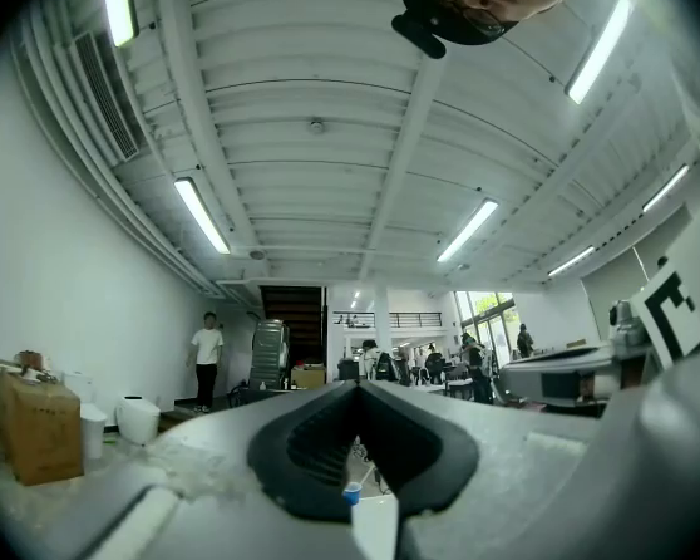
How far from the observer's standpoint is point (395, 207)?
213.6 centimetres

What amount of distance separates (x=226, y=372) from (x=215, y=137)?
4922mm

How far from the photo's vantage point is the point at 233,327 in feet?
14.788

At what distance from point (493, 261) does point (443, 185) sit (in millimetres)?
2348

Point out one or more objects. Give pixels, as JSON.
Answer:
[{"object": "blue cup", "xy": [349, 495]}]

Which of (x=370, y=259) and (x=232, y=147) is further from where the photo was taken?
(x=370, y=259)

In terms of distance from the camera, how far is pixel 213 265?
3.105 m

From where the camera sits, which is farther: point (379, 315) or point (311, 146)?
point (379, 315)

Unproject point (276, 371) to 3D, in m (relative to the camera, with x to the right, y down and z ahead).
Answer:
(-1.180, 1.462, 2.750)

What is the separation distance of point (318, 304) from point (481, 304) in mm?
5964

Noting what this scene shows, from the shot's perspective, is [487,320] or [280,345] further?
[487,320]

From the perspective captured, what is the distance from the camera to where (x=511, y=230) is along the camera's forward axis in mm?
2136

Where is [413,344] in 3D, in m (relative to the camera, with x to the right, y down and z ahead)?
(2.039, 2.082, 5.732)

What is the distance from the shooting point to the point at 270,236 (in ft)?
8.401

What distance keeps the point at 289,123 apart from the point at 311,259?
210.4 cm

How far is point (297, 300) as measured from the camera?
384.4cm

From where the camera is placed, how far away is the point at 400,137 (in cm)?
135.0

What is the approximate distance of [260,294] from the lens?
376.3 cm
